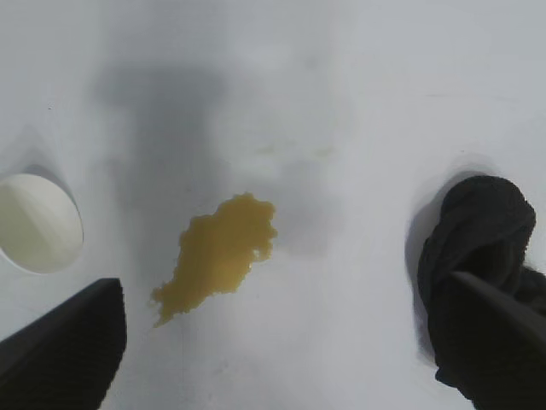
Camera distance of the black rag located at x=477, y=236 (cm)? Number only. 23.2
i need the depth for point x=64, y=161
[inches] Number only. 13.6
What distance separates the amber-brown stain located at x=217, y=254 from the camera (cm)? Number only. 30.9
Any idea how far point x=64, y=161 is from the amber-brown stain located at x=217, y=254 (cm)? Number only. 14.7
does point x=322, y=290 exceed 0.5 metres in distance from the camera No
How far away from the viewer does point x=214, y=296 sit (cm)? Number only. 30.7
